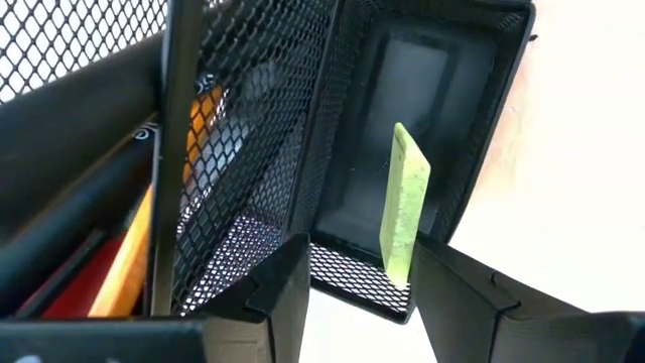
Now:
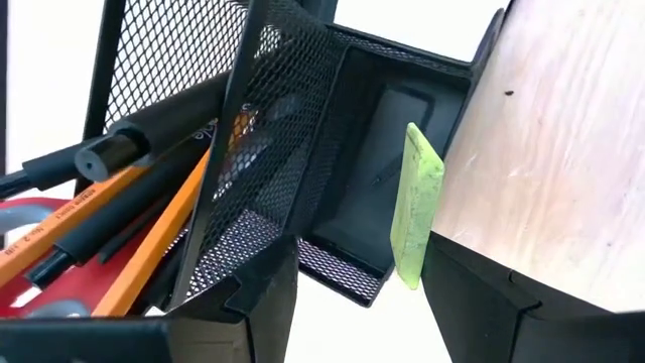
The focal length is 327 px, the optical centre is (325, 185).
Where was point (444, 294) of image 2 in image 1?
on the gripper
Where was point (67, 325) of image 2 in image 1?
on the gripper
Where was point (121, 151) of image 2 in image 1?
moved
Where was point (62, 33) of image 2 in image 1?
out of view
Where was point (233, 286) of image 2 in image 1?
on the gripper
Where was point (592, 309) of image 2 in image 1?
on the gripper
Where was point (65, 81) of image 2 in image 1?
out of view
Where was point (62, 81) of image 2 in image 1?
out of view
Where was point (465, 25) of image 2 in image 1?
out of view
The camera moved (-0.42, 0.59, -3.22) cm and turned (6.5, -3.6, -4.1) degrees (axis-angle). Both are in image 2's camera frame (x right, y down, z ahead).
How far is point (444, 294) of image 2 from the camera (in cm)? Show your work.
In image 1: it moves with the camera, so can't triangulate
Depth: about 8.6 cm
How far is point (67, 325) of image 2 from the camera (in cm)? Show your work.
In image 1: it moves with the camera, so can't triangulate
Depth: about 3.5 cm
